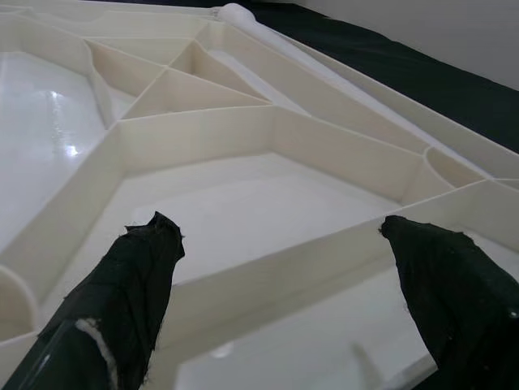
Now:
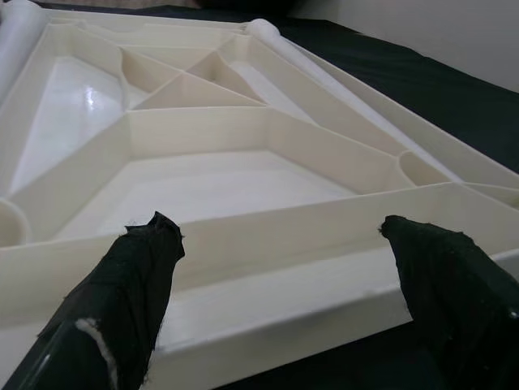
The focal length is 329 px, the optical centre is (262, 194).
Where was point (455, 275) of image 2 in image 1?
on the gripper
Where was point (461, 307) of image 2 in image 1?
on the gripper
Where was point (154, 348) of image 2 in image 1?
on the gripper
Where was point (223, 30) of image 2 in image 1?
[195, 17]
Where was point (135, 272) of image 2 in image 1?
on the gripper
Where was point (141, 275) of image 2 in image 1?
on the gripper
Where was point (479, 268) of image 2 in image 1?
on the gripper
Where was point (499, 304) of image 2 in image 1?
on the gripper
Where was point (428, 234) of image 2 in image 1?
on the gripper
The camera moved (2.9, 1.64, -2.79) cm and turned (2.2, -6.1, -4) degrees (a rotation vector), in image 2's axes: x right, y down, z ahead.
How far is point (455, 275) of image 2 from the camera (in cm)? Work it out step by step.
Match in image 1: it moves with the camera, so can't triangulate
Estimated depth ≈ 6.9 cm
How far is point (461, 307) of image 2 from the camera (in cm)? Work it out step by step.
Match in image 1: it moves with the camera, so can't triangulate
Estimated depth ≈ 6.7 cm
